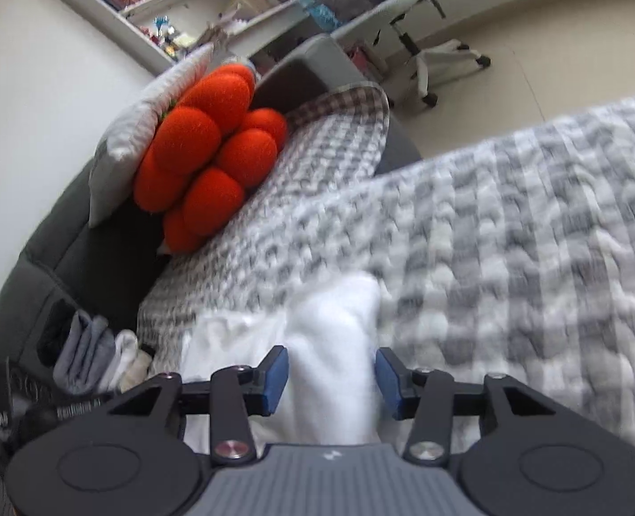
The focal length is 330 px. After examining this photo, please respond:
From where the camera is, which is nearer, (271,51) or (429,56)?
(429,56)

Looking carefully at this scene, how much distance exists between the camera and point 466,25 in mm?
1446

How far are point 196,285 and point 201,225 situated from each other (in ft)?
0.401

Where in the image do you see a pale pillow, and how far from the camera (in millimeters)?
[148, 125], 538 millimeters

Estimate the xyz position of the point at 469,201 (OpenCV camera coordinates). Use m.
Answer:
(0.098, -0.037, 0.196)

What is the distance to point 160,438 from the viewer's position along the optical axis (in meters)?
0.055

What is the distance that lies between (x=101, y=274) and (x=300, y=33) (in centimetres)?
161.0

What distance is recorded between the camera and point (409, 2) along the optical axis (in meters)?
0.948

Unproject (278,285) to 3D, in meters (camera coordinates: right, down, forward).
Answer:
(-0.036, 0.025, 0.297)

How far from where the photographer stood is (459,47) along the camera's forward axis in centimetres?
130.4

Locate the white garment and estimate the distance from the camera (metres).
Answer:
(333, 334), 0.142 metres

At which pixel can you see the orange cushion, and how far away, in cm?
[207, 155], 56.2 cm

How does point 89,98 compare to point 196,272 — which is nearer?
point 196,272

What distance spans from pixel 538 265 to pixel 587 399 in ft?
0.234

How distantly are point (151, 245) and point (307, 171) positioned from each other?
1.573ft

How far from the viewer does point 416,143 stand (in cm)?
110.9

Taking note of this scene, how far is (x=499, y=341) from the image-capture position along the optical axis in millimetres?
131

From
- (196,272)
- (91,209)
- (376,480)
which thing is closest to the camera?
(376,480)

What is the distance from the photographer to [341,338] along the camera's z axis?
14.0cm

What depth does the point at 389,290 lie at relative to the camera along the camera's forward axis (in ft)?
0.664
